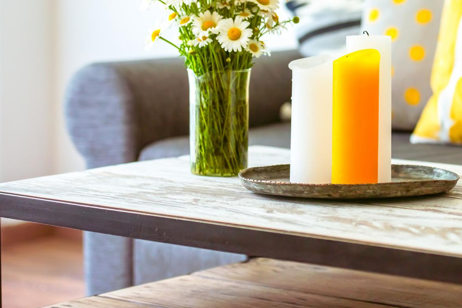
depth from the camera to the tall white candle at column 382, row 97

1.70 meters

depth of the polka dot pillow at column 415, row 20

2.62 meters

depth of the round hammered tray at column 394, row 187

1.64 meters

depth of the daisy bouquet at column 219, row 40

1.82 meters

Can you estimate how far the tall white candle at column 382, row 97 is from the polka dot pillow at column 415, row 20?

0.94 meters

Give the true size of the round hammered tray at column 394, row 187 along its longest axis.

0.29 meters

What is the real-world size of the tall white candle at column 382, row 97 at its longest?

0.21 meters

